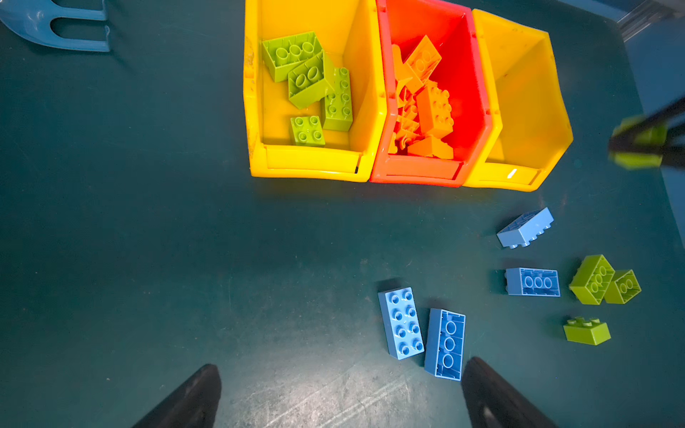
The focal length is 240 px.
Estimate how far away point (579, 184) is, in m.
0.39
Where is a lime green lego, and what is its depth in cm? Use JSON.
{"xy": [593, 277], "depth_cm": 33.4}
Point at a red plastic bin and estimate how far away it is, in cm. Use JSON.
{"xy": [410, 20], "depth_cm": 26.2}
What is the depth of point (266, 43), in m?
0.25
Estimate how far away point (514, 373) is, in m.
0.30
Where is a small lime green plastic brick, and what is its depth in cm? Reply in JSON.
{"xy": [583, 332], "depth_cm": 30.8}
